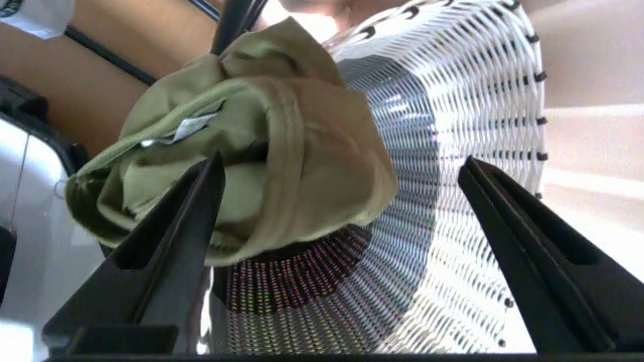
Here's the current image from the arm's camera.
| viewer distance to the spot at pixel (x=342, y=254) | 56.7 centimetres |
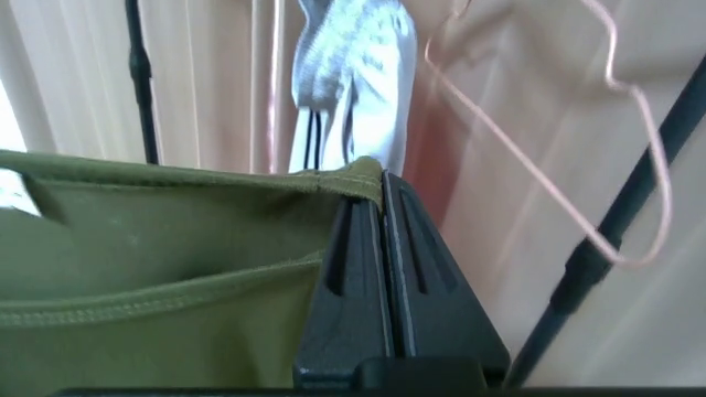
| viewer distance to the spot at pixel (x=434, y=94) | 53.8 centimetres |
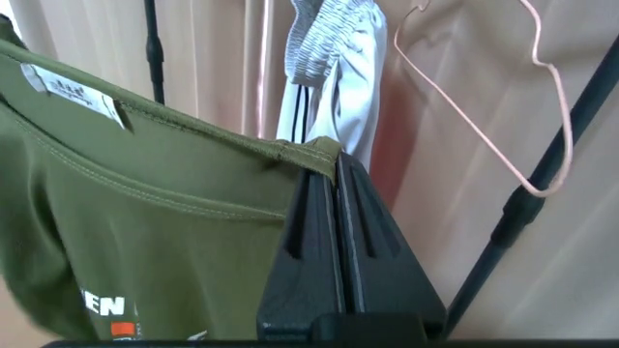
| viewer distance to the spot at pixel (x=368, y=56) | 29.2 centimetres |
